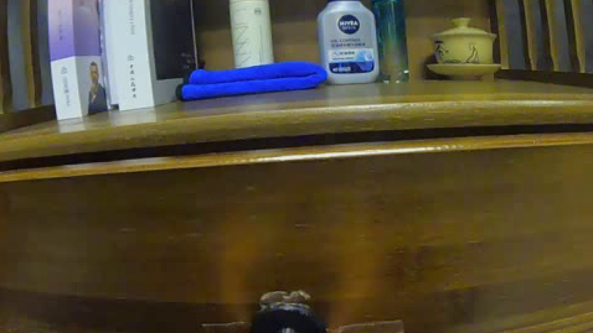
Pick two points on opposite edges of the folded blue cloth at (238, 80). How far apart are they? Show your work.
Physical span ≈ 13.4 cm
Opposite edges: (182, 86), (326, 72)
Span in the image = √((326 − 182)² + (86 − 72)²) = 145 px
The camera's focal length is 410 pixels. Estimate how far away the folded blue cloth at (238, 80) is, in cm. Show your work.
Depth = focal length × physical span ÷ span in the image = 410 × 13.4 ÷ 145 = 37.9 cm
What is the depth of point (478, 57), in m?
0.395
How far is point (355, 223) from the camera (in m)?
0.126
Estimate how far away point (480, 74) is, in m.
0.408
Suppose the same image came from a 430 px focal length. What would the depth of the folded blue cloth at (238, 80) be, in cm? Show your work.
Depth = focal length × physical span ÷ span in the image = 430 × 13.4 ÷ 145 = 39.7 cm
